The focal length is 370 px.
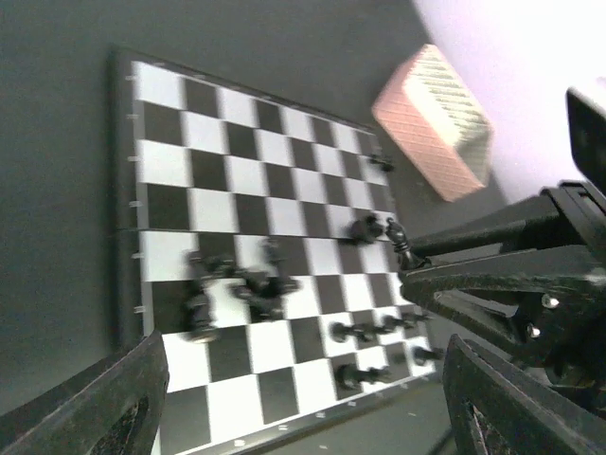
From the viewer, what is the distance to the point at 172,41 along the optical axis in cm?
30.9

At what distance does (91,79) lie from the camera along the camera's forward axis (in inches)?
10.00

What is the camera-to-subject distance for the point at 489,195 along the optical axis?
0.610m

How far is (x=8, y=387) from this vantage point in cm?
17.6

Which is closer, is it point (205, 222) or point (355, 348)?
point (205, 222)

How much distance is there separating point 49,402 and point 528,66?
2.567 feet

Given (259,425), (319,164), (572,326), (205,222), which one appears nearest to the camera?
(572,326)

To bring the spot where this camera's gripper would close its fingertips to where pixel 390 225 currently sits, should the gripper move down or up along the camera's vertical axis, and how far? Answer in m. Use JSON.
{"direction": "up", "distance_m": 0.036}

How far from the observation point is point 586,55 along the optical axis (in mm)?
579

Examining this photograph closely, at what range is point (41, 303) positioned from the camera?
0.638 ft

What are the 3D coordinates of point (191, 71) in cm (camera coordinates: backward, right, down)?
(-29.1, -8.9, -12.5)

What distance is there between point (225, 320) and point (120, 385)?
16.8 cm

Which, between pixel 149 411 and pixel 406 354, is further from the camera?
pixel 406 354

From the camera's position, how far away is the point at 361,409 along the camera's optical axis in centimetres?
28.2

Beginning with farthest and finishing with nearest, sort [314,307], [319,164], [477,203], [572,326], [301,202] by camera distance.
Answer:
[477,203] > [319,164] > [301,202] > [314,307] > [572,326]

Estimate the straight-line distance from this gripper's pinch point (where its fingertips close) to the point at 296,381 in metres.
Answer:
0.174

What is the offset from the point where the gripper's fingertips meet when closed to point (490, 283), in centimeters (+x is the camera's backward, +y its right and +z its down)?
(-7.0, 8.3, -0.9)

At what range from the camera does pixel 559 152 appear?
2.044ft

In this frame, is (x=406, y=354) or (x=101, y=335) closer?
(x=101, y=335)

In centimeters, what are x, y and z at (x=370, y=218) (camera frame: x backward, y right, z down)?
(-36.1, 6.4, -1.1)

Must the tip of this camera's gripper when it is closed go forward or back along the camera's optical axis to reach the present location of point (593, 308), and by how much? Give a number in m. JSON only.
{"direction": "forward", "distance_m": 0.056}

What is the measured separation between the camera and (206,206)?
25.8cm

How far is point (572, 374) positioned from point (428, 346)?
0.628ft

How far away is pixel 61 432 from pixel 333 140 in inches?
13.54

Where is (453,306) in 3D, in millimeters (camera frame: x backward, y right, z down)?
(-184, 74, 38)

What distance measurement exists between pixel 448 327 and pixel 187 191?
1.039 feet

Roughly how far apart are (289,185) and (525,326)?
0.200 metres
